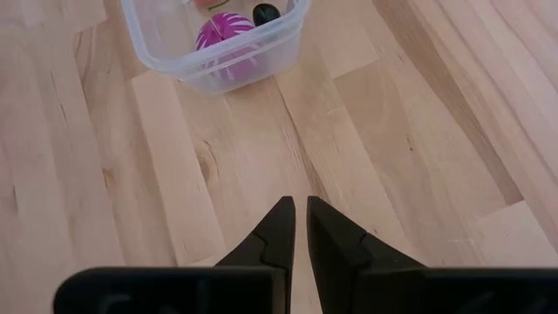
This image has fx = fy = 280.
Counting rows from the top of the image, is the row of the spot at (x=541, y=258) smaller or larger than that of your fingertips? Larger
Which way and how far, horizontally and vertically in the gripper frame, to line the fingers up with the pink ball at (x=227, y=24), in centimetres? Left 5.1 cm, up 7.7 cm
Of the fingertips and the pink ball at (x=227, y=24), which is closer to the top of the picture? The pink ball at (x=227, y=24)
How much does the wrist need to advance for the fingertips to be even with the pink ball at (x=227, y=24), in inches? Approximately 6.0 in
